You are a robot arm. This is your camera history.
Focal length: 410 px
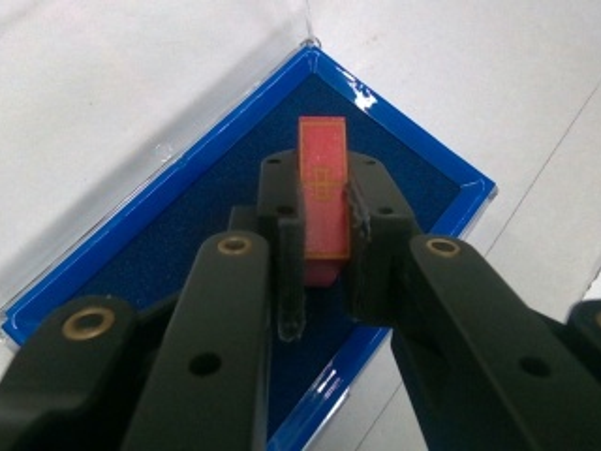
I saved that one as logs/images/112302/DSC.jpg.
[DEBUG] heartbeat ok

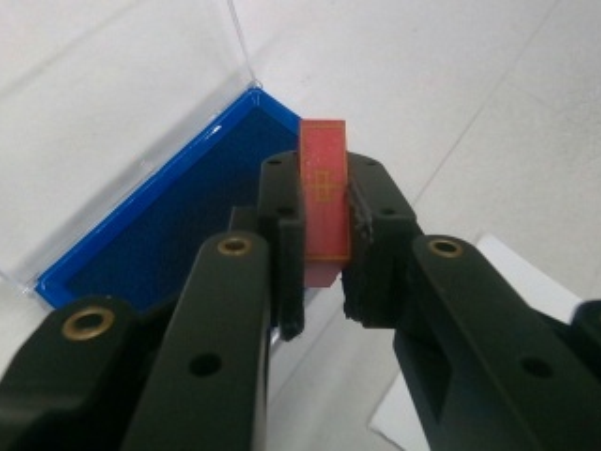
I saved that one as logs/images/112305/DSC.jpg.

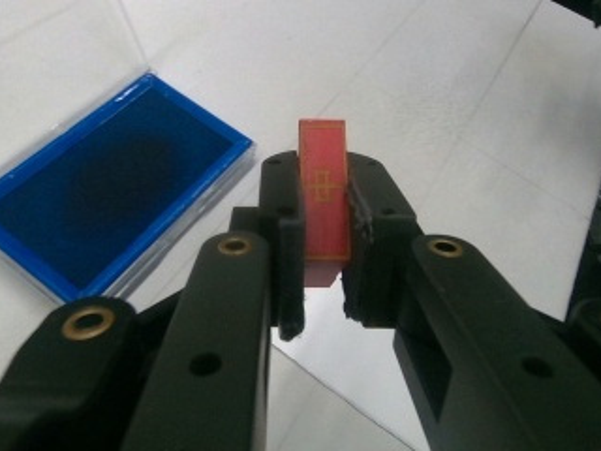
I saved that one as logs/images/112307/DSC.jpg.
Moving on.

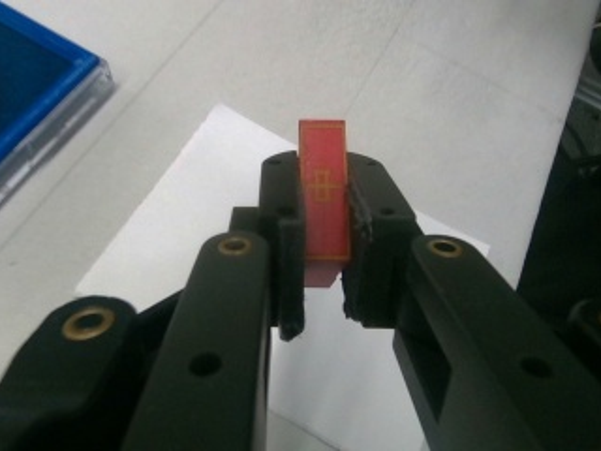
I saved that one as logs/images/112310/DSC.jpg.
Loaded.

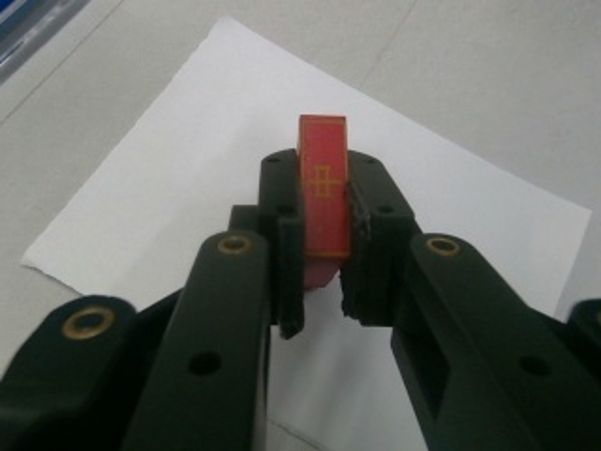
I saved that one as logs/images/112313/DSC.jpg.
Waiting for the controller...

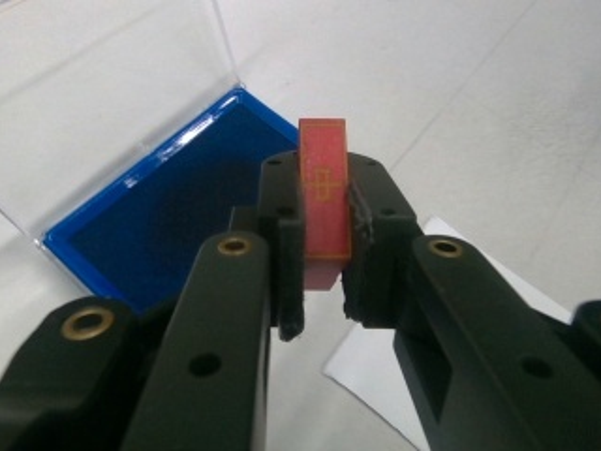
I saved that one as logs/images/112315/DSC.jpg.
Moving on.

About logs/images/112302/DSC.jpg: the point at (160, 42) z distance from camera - 16.0 cm
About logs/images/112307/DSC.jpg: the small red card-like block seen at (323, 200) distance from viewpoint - 10.2 cm
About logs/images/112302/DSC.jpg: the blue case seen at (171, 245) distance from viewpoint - 11.9 cm
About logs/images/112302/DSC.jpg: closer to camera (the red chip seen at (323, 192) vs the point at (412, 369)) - the point at (412, 369)
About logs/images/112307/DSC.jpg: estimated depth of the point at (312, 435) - 19.2 cm
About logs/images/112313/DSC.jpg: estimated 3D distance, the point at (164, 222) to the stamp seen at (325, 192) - 5.3 cm
